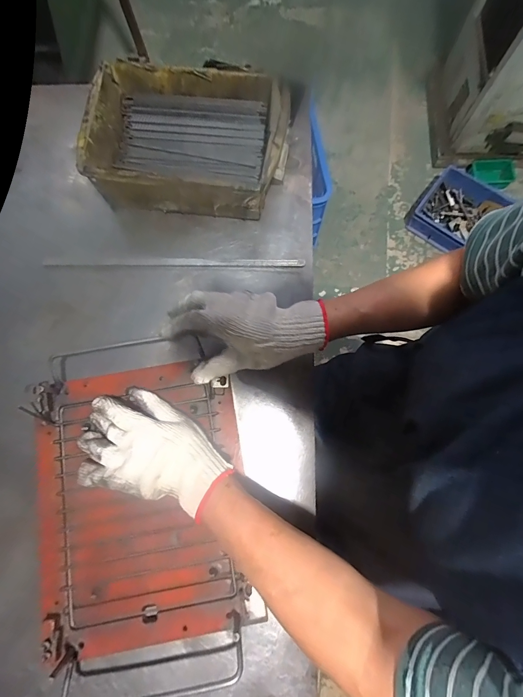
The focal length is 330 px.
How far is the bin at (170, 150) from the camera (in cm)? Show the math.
Edges: (76, 140), (286, 139)
Real span ≈ 29.3 cm
Apparent span = √((286 - 76)² + (140 - 139)²) = 210 px
Distance from the camera = focal length · real span / apparent span = 330 · 29.3 / 210 = 46.0 cm
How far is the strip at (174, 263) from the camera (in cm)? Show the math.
Edges: (43, 262), (305, 263)
Real span ≈ 36.6 cm
Apparent span = √((305 - 43)² + (263 - 262)²) = 262 px
Distance from the camera = focal length · real span / apparent span = 330 · 36.6 / 262 = 46.1 cm
